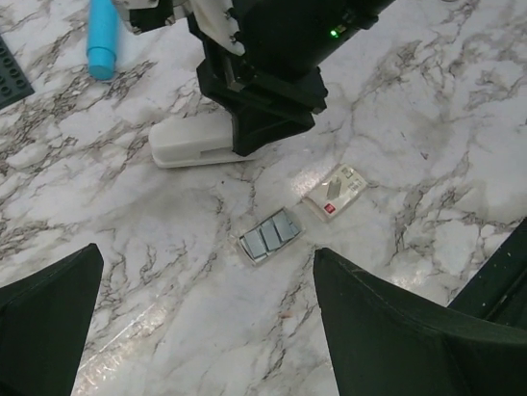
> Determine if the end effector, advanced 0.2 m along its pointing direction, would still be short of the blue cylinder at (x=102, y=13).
Yes.
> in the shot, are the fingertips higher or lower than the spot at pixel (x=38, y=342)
Higher.
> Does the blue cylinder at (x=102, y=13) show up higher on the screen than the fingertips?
Yes.
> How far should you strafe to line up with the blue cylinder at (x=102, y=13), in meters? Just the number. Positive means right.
-0.119
